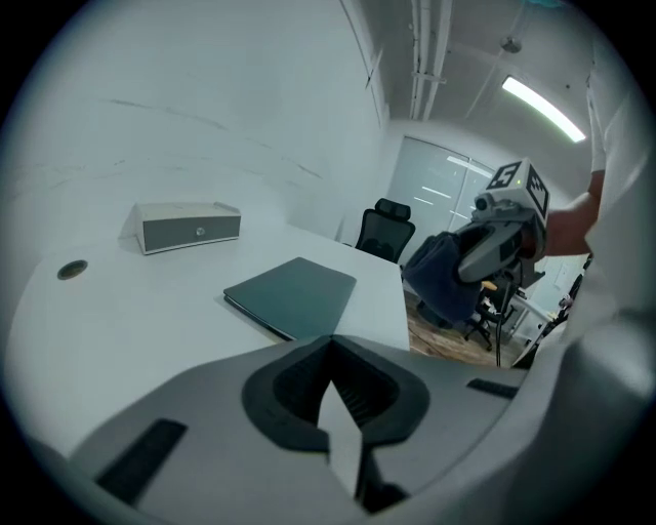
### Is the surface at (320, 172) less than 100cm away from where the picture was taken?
Yes.

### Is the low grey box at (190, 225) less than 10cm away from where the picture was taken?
No.

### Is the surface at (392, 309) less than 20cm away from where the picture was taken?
No.

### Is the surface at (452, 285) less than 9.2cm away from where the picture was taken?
No.

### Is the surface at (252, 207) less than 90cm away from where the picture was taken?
Yes.

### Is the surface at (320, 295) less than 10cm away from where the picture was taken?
No.

